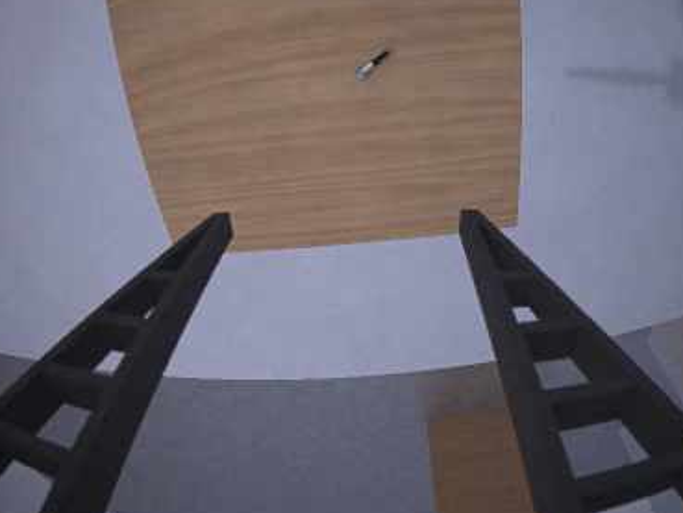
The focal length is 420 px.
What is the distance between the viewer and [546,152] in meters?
0.33

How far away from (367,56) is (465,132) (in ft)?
0.34

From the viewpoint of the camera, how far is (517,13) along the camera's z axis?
0.866ft

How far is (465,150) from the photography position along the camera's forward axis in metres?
0.34

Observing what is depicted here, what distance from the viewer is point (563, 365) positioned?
1807mm

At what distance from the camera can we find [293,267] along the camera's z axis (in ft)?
1.38

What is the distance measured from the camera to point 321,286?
1.417 feet

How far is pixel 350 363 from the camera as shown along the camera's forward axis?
50.2 centimetres

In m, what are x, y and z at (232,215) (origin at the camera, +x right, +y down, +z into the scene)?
(-0.105, -0.037, 0.389)

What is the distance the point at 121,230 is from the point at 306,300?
21.6 cm

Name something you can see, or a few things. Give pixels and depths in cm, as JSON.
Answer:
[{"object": "bolt", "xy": [371, 65], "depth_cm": 29.3}]

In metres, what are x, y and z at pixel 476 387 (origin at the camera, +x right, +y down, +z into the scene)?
(0.636, 0.658, 1.898)

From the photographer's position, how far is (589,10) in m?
0.25

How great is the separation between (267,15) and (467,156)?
0.671 ft
